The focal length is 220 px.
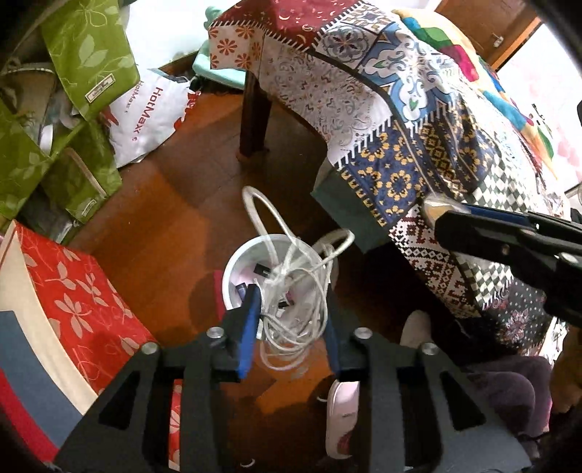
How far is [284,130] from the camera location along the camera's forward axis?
0.691m

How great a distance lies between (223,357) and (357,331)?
0.051 meters

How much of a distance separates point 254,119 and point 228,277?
373 millimetres

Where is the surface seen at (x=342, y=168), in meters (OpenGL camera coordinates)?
(0.058, 0.076, -0.245)

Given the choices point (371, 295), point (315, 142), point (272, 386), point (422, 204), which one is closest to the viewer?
point (422, 204)

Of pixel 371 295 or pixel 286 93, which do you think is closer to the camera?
pixel 286 93

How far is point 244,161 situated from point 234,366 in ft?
2.060

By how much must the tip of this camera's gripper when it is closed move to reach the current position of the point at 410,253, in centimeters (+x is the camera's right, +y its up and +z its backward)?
(18.1, 0.6, -17.7)

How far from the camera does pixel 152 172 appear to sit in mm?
551

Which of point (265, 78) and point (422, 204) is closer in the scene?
point (422, 204)

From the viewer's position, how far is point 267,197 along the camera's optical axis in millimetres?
608

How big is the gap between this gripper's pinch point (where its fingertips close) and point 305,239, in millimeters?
468

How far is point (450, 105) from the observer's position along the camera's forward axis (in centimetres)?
19.0

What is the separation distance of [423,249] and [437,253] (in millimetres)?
24

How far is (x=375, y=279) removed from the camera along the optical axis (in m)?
0.610

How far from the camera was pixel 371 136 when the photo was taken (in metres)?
0.226

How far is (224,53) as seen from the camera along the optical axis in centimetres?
30.2

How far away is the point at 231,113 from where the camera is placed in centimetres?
66.7

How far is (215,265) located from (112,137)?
0.492m

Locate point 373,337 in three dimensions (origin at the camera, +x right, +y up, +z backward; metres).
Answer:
(0.031, -0.039, -0.075)

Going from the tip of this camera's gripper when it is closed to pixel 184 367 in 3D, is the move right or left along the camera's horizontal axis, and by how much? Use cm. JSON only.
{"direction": "left", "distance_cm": 3.7}

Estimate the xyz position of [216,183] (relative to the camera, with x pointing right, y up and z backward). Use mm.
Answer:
(-209, 144, -587)

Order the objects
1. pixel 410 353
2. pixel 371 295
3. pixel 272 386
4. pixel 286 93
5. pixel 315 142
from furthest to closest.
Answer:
pixel 315 142 → pixel 371 295 → pixel 272 386 → pixel 286 93 → pixel 410 353

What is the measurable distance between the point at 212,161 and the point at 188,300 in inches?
15.45

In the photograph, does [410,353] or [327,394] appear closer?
[410,353]

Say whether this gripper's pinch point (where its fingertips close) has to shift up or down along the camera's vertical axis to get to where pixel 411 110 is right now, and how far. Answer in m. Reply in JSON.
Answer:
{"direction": "up", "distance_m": 0.184}

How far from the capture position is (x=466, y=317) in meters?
0.296
